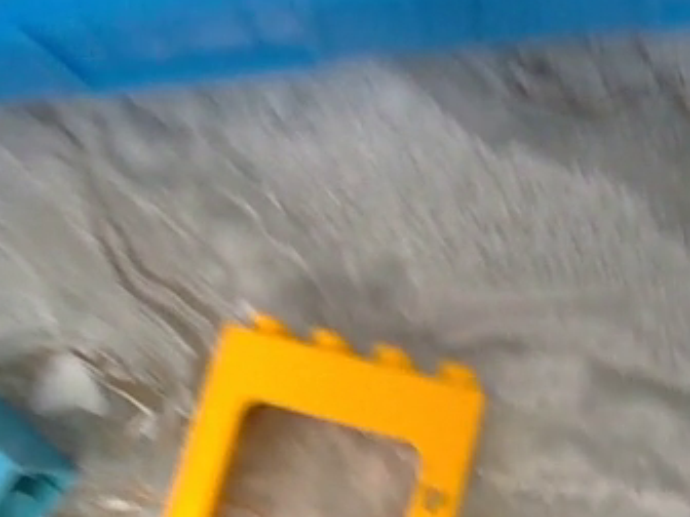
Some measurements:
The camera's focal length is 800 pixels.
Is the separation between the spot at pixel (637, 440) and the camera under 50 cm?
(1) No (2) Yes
(2)
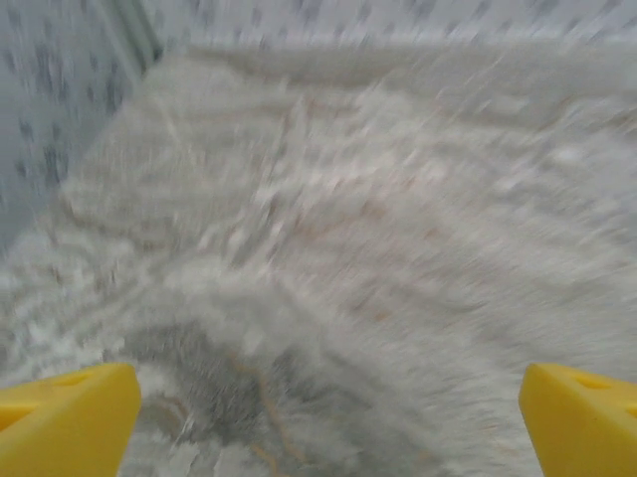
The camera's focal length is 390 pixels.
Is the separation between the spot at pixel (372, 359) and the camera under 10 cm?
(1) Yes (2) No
(2)
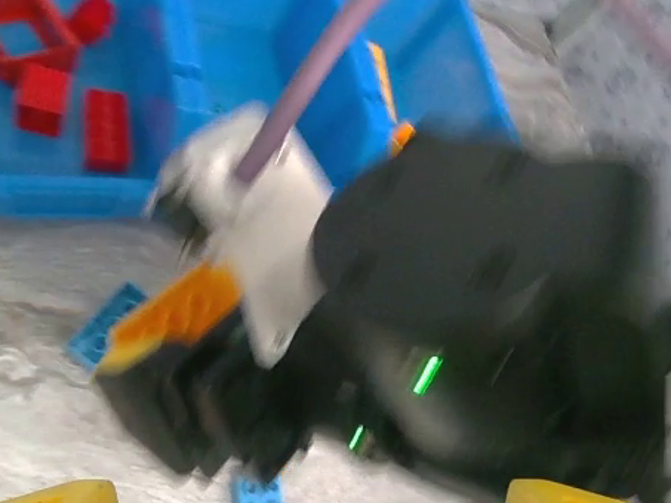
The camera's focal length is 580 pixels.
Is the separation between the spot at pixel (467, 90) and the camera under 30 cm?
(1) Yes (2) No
(2)
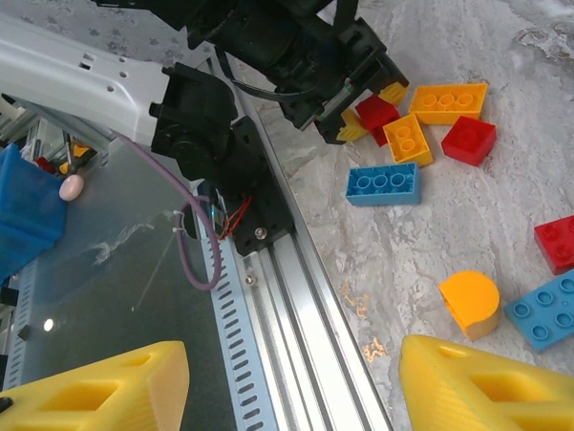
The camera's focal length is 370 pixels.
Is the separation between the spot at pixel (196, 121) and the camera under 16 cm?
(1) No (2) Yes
(1)
